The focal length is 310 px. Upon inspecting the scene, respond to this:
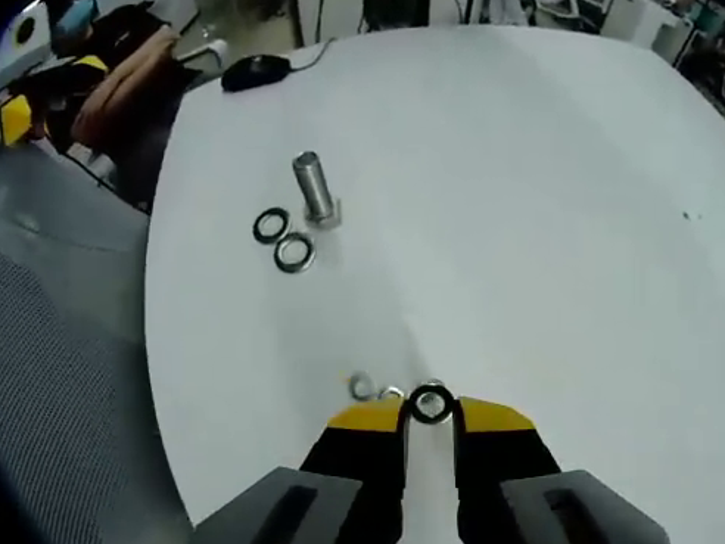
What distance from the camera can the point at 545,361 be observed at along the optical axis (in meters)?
0.190

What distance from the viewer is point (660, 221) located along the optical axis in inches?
8.66

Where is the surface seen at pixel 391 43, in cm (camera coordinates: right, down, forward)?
(2.9, -35.9, 39.7)

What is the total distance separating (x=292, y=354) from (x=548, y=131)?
1.138 feet

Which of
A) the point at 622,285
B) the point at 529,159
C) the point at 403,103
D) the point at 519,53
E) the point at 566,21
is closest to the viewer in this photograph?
the point at 622,285

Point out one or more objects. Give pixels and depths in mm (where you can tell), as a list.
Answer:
- small washer [432,406]
- white table [560,207]: 241 mm

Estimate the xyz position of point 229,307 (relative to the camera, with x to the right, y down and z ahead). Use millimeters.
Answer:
(-110, 29, 240)

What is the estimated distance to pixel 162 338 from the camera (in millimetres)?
236

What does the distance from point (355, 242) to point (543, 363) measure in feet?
0.560

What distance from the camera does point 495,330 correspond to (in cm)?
20.5

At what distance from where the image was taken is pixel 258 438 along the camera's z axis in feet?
0.638

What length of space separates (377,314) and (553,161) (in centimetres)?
23.8

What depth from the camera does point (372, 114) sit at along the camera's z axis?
0.316 m

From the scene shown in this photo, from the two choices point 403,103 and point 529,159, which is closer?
point 529,159

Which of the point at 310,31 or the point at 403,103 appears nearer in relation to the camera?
the point at 403,103

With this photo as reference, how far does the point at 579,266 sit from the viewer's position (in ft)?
0.708

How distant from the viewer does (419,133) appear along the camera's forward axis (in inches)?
11.63

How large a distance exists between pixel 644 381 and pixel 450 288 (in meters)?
0.189
